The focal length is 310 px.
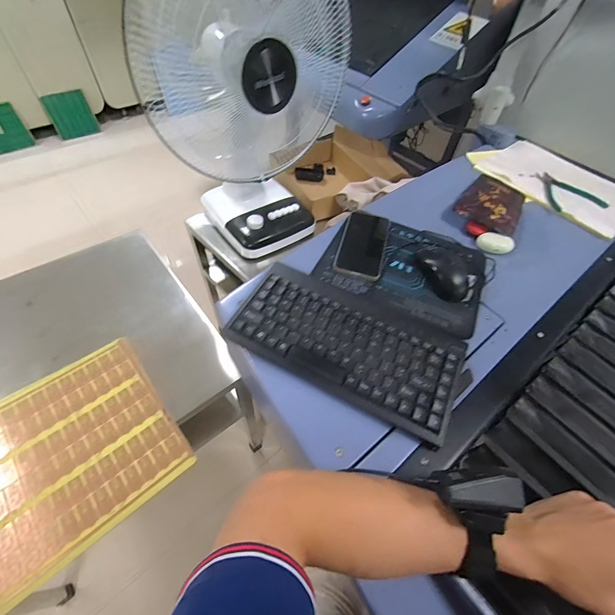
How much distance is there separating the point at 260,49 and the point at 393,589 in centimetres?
84.0

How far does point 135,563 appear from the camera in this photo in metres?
0.984

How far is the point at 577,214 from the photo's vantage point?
62.3 cm

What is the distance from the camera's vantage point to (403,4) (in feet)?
4.731

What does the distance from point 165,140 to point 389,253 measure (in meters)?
0.519

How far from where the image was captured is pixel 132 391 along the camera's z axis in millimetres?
643

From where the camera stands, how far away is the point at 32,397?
24.59 inches

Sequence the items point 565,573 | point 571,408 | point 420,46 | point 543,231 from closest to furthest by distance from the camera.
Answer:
point 565,573 → point 571,408 → point 543,231 → point 420,46

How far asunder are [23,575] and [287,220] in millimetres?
858

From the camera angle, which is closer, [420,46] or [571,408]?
[571,408]

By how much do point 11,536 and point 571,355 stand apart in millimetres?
890

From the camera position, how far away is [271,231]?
87.7 cm

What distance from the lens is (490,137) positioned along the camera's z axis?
2.619 feet

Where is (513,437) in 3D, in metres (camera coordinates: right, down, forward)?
(0.247, 0.155, 0.375)

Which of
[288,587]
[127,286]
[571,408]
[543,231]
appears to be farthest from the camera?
[127,286]

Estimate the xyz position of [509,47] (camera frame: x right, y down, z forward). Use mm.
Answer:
(466, -601, 723)

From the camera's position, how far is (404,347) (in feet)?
1.325

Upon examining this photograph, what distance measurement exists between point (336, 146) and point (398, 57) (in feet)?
1.770

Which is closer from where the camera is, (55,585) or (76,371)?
(76,371)

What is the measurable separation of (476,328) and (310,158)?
1021 millimetres

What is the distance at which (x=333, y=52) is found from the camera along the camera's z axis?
0.705 metres

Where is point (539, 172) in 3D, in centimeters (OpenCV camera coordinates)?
(52.5, -30.6, 70.9)

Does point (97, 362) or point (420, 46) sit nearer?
point (97, 362)
